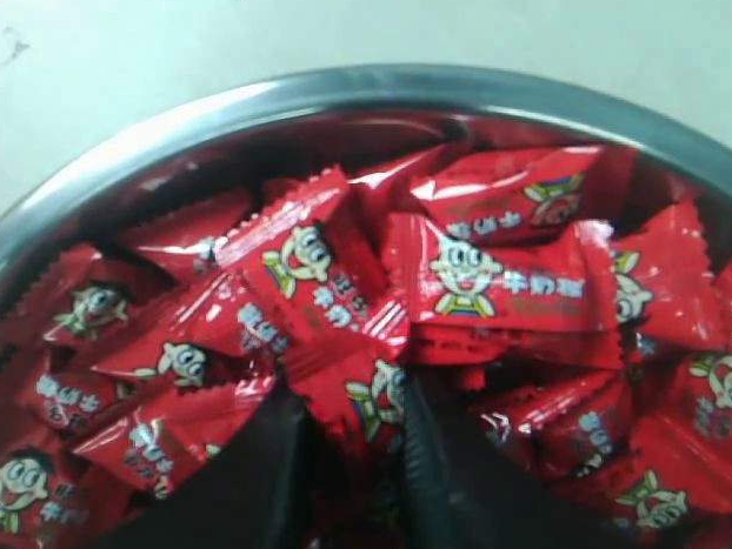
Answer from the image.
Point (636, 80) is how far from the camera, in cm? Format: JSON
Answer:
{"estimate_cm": 13.7}
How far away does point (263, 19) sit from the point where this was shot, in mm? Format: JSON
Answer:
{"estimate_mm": 141}
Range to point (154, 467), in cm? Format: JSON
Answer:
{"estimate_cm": 13.5}
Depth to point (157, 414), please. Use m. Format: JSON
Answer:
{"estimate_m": 0.131}
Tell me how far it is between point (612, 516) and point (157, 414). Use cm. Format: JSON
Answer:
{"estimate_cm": 10.4}
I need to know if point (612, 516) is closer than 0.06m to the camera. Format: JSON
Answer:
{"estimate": false}
